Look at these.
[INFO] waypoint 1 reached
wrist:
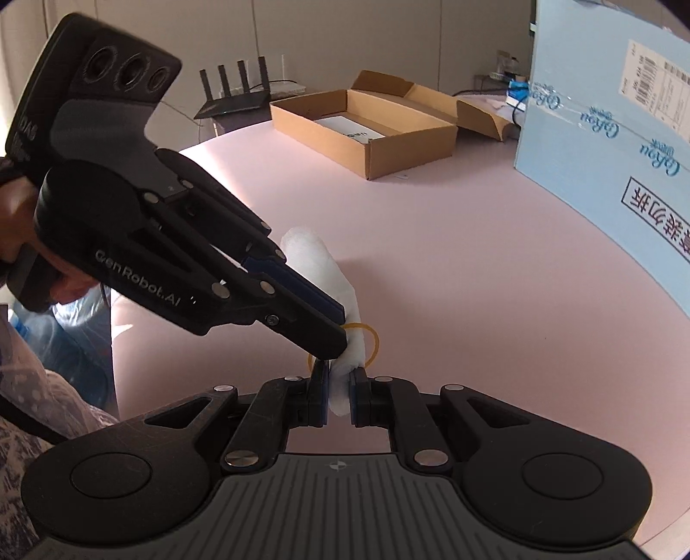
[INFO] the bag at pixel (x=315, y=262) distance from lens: 21 centimetres
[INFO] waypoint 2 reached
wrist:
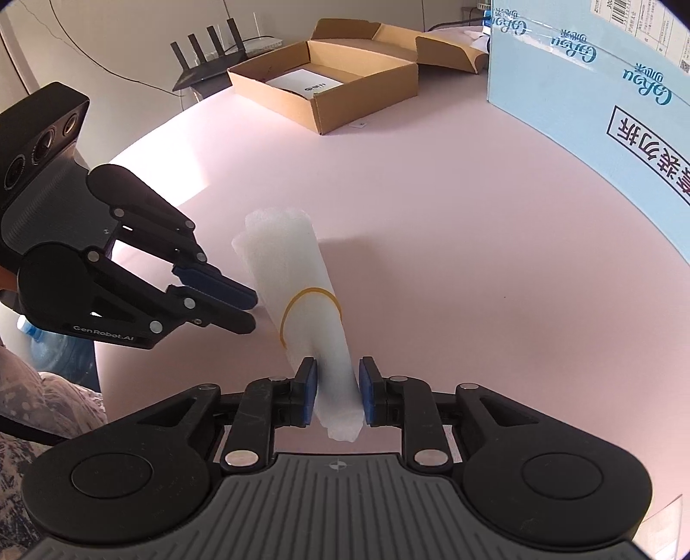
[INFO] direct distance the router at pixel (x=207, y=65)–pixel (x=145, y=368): 128 centimetres
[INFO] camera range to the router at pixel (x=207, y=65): 99 centimetres
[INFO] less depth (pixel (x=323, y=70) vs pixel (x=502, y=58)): pixel (x=502, y=58)
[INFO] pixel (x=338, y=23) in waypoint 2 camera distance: 46 centimetres
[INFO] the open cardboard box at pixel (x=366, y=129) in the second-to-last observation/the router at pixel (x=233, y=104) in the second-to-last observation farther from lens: the router
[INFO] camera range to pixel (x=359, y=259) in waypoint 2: 23 centimetres
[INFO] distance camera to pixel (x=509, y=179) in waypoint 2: 26 centimetres
